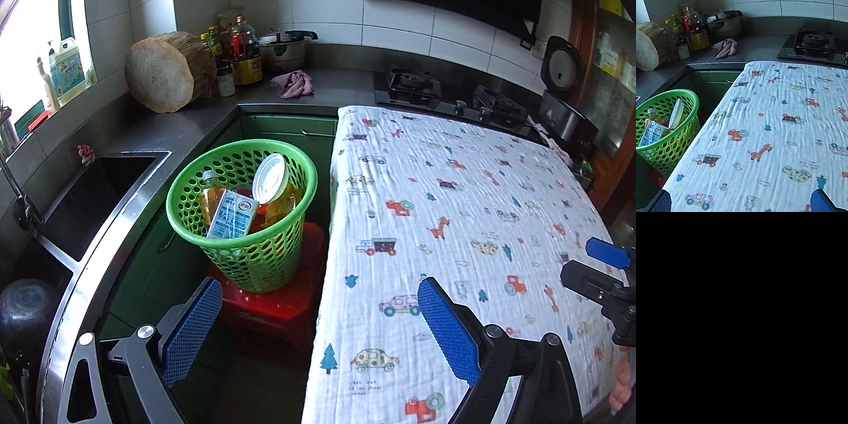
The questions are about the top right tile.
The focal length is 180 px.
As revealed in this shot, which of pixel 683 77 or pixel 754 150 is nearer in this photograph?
pixel 754 150

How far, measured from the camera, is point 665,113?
2.018ft

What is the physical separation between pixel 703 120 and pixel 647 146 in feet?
2.172

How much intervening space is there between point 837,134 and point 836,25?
89.1 cm

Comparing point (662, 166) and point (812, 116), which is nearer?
point (812, 116)

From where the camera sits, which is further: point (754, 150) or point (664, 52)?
point (664, 52)

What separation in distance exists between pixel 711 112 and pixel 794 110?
2.223 feet

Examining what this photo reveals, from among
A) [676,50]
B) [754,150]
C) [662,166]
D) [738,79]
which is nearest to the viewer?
[754,150]

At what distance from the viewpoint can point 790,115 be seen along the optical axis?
401 mm

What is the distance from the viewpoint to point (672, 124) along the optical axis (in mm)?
499

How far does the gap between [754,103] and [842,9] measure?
91.1 centimetres

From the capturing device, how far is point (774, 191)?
0.258 metres

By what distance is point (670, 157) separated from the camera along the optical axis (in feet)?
1.451

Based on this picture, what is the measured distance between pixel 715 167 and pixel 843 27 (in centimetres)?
107.9

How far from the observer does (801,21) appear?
0.986 meters

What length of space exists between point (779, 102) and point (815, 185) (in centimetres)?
24.3

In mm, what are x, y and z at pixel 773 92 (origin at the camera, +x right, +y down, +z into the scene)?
(87, -40, 491)

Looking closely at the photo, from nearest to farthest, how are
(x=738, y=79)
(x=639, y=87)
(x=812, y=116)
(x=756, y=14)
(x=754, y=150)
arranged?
1. (x=754, y=150)
2. (x=812, y=116)
3. (x=738, y=79)
4. (x=639, y=87)
5. (x=756, y=14)

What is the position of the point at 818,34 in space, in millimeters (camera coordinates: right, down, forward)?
(408, -408, 852)

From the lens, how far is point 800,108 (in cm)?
41.7

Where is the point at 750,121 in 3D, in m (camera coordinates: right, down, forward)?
(0.020, 0.036, 0.405)

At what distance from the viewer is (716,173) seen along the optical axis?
12.01 inches

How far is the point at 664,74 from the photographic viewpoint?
834 mm
